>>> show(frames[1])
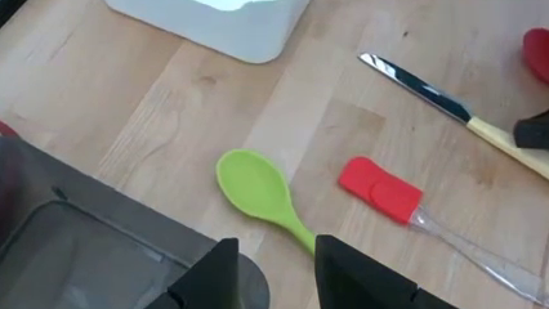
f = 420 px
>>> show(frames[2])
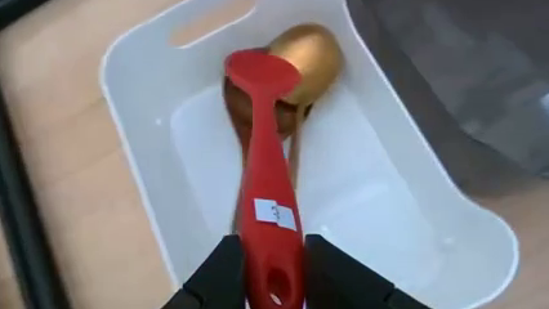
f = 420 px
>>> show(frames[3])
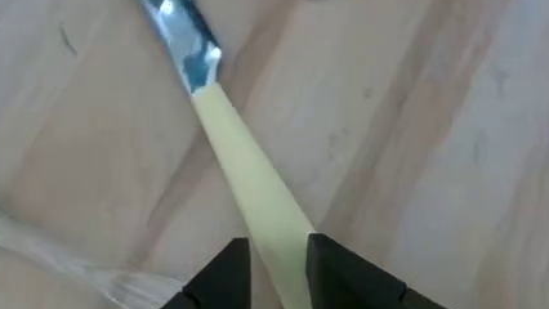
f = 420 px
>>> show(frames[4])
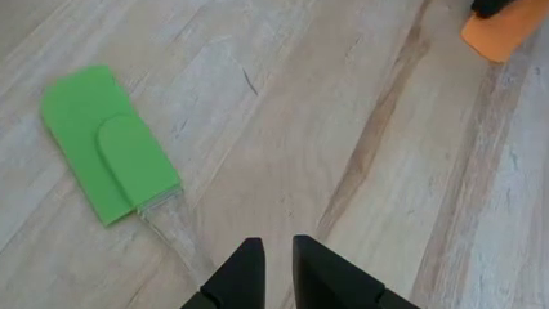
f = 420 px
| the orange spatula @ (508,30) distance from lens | 248mm. |
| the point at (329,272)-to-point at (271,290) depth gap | 69mm. |
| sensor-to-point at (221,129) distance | 169mm. |
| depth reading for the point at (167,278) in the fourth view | 140mm. |
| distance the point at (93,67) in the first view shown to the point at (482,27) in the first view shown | 349mm. |
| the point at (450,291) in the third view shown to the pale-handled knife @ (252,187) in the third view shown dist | 50mm. |
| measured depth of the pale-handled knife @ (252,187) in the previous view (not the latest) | 100mm. |
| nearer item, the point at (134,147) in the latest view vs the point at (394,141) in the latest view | The point at (134,147) in the latest view. |
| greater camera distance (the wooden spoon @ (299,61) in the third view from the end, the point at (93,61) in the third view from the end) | The point at (93,61) in the third view from the end. |
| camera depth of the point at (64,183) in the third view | 102mm. |
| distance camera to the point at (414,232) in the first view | 308mm. |
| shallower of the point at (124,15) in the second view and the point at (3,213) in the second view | The point at (3,213) in the second view. |
